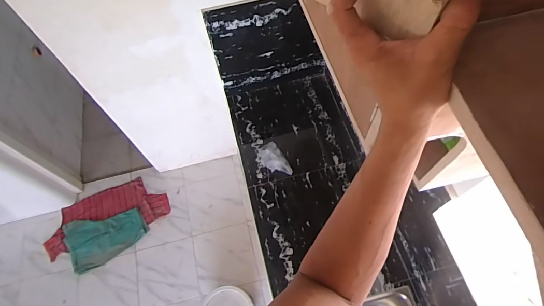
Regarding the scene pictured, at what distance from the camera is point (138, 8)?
163.5cm

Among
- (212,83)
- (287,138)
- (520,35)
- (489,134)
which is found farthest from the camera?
(212,83)

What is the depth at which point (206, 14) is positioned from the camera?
1.572 m

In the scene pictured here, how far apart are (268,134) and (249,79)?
1.210ft

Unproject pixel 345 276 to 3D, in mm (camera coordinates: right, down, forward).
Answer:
(85, 143, 381)

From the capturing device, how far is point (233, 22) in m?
1.661

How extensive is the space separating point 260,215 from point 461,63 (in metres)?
1.542

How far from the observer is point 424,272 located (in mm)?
1436

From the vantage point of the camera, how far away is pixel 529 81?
25.5 cm

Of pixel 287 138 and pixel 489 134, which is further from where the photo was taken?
pixel 287 138

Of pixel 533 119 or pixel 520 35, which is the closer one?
pixel 533 119

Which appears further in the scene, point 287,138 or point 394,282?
point 287,138

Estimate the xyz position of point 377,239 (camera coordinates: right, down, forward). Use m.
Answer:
(0.115, 0.094, 0.357)

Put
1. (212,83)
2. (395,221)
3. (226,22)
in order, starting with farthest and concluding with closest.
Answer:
(212,83), (226,22), (395,221)

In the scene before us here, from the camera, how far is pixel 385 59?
26.6 cm

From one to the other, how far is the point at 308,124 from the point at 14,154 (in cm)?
196.1

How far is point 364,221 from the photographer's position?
34.5 centimetres

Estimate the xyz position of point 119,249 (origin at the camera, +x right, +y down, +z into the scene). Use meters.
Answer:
(-1.201, 0.763, 2.595)

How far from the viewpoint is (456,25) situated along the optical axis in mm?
231

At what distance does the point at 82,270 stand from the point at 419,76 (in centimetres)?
285.9

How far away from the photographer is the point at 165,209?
278.7cm

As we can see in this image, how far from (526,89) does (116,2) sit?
1715mm

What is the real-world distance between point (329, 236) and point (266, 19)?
1530 millimetres
